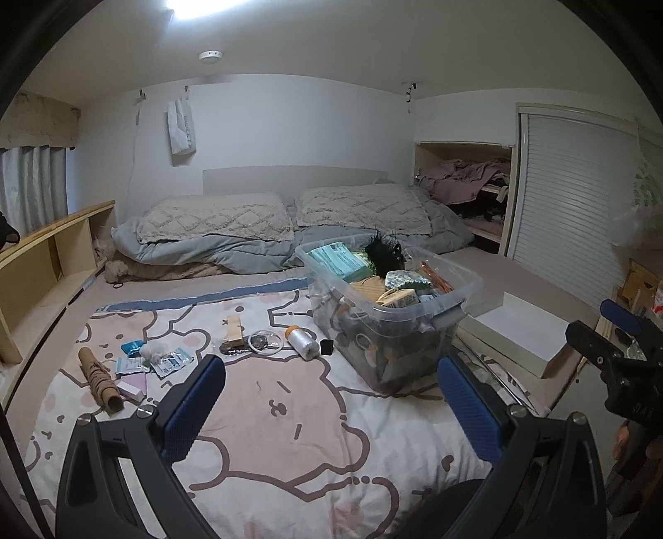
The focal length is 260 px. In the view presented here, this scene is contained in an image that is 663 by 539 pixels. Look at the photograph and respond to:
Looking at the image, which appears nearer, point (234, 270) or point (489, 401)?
point (489, 401)

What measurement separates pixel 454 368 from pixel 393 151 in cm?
173.8

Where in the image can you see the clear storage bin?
(389, 314)

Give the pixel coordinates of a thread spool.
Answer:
[302,343]

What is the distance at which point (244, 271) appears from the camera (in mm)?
939

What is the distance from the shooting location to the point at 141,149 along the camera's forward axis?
0.93 meters

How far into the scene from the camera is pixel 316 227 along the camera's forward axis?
1.07m

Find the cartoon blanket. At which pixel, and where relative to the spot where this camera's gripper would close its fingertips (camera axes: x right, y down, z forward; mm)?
(265,422), offset (-103, 187, 229)

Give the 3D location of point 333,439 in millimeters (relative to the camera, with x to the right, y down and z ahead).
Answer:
(6, 233, 334)

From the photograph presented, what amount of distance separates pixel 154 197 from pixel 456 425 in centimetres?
153.4

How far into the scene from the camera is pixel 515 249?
1.04 meters

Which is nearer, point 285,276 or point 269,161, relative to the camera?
point 285,276

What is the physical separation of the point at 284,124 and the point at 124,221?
3.441 ft

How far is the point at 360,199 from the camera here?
1.19m

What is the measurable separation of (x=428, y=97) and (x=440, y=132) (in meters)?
0.29

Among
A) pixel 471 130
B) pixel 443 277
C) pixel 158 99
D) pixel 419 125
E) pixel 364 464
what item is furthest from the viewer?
pixel 419 125

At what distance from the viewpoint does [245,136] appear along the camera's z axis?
1146 mm

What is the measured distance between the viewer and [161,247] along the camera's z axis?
31.95 inches

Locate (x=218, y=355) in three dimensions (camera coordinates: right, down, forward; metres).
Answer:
(-0.242, 0.154, 0.505)

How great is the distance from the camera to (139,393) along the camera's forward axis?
13.61 inches
